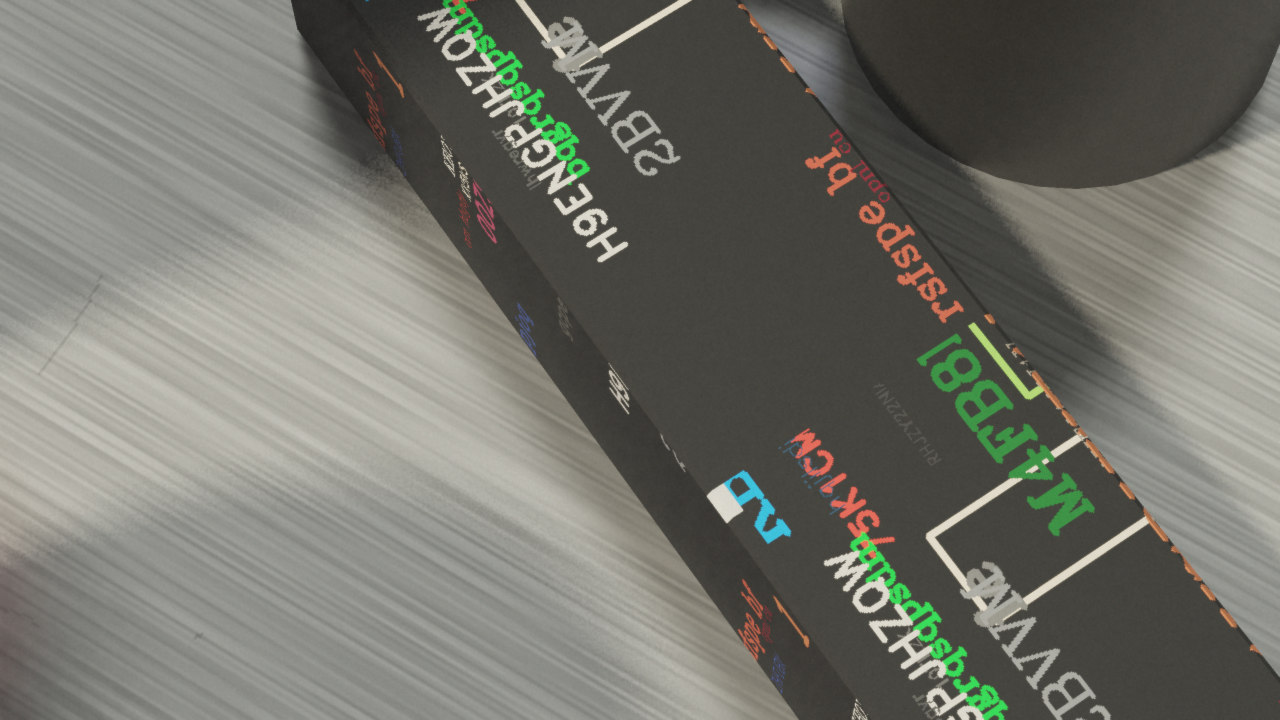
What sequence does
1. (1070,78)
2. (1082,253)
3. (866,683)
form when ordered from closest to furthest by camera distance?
(866,683)
(1070,78)
(1082,253)

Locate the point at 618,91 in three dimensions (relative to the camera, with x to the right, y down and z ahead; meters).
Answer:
(-0.003, -0.036, 0.399)

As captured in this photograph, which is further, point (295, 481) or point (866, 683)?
point (295, 481)

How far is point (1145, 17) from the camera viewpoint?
389 mm

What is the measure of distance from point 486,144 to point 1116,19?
8.4cm

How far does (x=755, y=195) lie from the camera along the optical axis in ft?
1.288

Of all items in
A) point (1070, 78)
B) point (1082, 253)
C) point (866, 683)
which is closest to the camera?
point (866, 683)

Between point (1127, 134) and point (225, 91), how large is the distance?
5.18 inches

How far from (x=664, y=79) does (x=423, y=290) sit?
0.052 m

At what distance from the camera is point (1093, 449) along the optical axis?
378 millimetres

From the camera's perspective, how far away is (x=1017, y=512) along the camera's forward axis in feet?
1.230

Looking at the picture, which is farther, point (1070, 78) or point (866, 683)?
point (1070, 78)

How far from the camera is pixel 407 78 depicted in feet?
1.311

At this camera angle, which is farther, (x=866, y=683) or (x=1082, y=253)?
(x=1082, y=253)

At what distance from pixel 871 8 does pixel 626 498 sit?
78 mm

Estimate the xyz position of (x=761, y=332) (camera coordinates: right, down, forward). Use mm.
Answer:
(16, -4, 385)

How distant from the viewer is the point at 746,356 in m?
0.383

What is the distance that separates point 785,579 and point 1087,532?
0.038 meters

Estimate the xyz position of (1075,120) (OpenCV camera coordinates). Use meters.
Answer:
(0.060, -0.033, 0.415)

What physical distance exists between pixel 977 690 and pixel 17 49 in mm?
177

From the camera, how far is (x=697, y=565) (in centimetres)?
40.4

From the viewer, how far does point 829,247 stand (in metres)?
0.390

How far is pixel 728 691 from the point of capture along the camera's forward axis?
1.327ft
